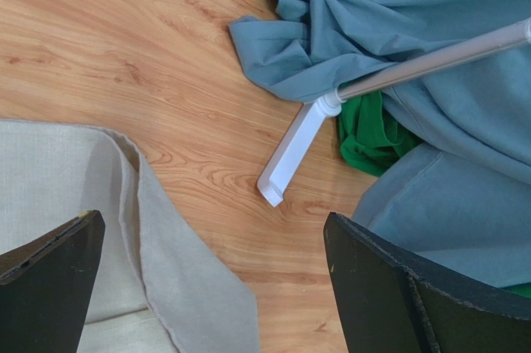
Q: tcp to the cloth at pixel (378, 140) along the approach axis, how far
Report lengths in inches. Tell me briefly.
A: About 11.0 inches.
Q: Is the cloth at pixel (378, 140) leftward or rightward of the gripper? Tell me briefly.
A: Right, as far as I can tell.
